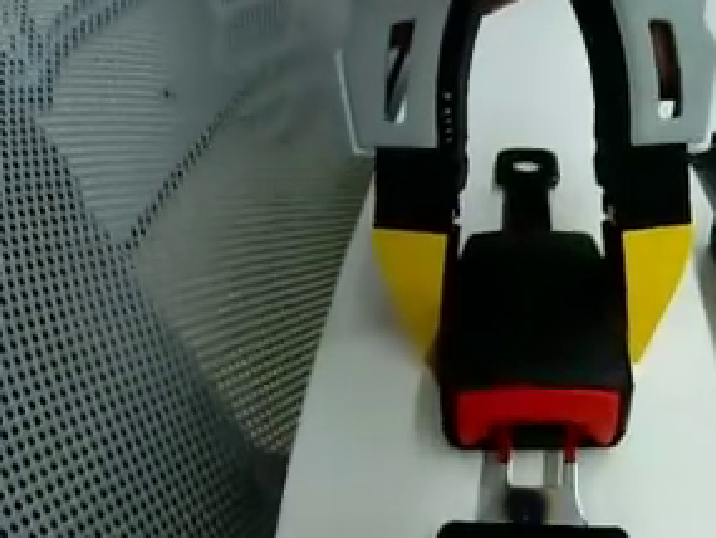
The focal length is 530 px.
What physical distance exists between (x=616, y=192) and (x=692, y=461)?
3.24 inches

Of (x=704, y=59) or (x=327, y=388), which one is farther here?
(x=327, y=388)

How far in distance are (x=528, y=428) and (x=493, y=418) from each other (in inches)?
0.41

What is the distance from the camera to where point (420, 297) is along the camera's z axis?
0.518ft

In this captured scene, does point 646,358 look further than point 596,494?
Yes

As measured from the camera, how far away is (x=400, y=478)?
14.6cm

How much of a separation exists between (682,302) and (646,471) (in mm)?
70

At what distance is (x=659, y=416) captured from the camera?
0.452 ft

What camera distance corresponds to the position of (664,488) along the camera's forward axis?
0.399ft

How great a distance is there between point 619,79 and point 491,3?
47 millimetres

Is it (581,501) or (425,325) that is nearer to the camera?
(581,501)

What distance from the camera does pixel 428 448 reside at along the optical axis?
0.495ft

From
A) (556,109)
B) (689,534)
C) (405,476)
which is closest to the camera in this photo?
(689,534)

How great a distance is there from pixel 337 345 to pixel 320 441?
0.037 metres

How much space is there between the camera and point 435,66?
0.134 m

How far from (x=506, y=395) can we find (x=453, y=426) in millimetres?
19

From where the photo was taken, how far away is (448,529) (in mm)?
114

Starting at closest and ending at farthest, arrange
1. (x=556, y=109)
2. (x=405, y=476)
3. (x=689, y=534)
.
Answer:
(x=689, y=534)
(x=405, y=476)
(x=556, y=109)

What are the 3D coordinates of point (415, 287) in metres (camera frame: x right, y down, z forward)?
(0.017, 0.006, 0.157)

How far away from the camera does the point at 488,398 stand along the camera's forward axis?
13.4cm

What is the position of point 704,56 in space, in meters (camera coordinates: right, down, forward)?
(0.087, -0.063, 0.115)

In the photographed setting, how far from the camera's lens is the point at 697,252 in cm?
18.1

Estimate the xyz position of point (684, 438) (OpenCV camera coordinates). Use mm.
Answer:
(95, 49, 130)
